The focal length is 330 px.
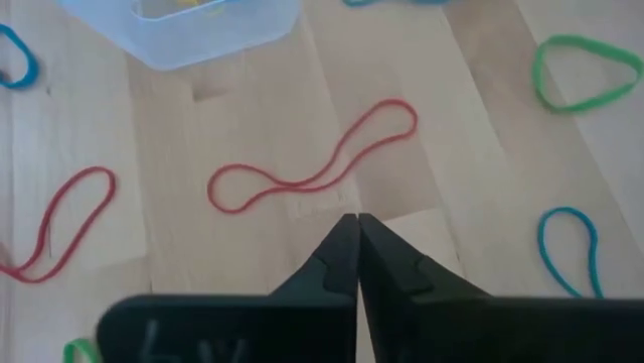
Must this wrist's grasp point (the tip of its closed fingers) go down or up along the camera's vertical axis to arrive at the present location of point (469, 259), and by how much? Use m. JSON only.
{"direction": "down", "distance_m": 0.027}

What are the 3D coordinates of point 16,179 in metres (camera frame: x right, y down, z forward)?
(-0.218, -0.001, 0.232)

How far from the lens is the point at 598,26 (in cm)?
21.6

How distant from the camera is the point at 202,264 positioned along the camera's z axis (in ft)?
0.669

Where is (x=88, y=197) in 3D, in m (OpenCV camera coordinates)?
(-0.160, 0.011, 0.223)

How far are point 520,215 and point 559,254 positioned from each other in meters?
0.029

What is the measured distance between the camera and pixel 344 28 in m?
0.235

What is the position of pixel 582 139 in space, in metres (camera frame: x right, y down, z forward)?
(0.159, -0.025, 0.199)

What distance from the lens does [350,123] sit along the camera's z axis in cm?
21.7

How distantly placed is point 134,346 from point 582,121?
0.252m

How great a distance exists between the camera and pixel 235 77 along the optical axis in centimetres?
23.4

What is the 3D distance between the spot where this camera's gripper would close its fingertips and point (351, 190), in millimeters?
98

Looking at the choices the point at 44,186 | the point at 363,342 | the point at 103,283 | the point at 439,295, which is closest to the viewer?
the point at 439,295

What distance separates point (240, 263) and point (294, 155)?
76 mm

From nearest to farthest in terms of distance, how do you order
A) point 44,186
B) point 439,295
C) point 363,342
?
1. point 439,295
2. point 363,342
3. point 44,186

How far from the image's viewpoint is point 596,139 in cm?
19.8

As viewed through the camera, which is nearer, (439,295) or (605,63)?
(439,295)

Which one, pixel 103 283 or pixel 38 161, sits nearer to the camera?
pixel 103 283

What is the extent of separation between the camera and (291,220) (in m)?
0.205

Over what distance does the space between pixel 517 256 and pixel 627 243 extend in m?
0.060

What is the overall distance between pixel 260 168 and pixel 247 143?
0.067 feet

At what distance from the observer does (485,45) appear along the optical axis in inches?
8.67

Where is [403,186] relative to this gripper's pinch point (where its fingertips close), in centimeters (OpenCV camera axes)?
(4.0, -1.6, 9.4)

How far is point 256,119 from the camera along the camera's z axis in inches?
8.83

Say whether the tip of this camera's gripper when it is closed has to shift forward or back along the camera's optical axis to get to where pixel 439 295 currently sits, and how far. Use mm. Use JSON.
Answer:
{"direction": "back", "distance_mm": 50}

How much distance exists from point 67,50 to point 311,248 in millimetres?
246

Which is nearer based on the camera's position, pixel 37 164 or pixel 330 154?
pixel 330 154
